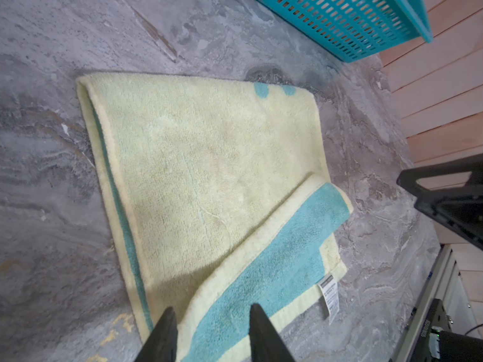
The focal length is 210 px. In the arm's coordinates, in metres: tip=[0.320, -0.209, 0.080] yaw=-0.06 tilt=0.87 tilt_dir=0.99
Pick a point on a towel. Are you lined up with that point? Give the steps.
Towel: at (226, 207)
Spot straight below the gripper: (164, 296)
Offset right in the picture ≈ 0.049 m
Offset up in the picture ≈ 0.062 m
Picture right, in the arm's axes = (cos(yaw), sin(yaw)) = (cos(-0.06), sin(-0.06)) = (0.998, -0.060)
Picture up, in the arm's axes = (-sin(yaw), cos(yaw)) = (0.060, 0.998)
Move = offset right · picture right + offset up · picture up = 0.049 · (0.998, -0.060) + 0.062 · (0.060, 0.998) = (0.053, 0.059) m
New position = tip + move = (0.320, -0.209) + (0.053, 0.059) = (0.373, -0.150) m
Distance to move = √(0.053² + 0.059²) = 0.079 m
Lined up (within 0.02 m)? 0.079 ≥ 0.02, so no
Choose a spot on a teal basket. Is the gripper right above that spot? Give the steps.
Teal basket: at (359, 28)
Spot straight below the gripper: (164, 296)
Offset right in the picture ≈ 0.254 m
Offset up in the picture ≈ 0.321 m
Picture right, in the arm's axes = (cos(yaw), sin(yaw)) = (cos(-0.06), sin(-0.06)) = (0.998, -0.060)
Picture up, in the arm's axes = (-sin(yaw), cos(yaw)) = (0.060, 0.998)
Move = offset right · picture right + offset up · picture up = 0.254 · (0.998, -0.060) + 0.321 · (0.060, 0.998) = (0.273, 0.305) m
New position = tip + move = (0.320, -0.209) + (0.273, 0.305) = (0.593, 0.096) m
Distance to move = √(0.273² + 0.305²) = 0.409 m
Lined up (within 0.02 m)? 0.409 ≥ 0.02, so no
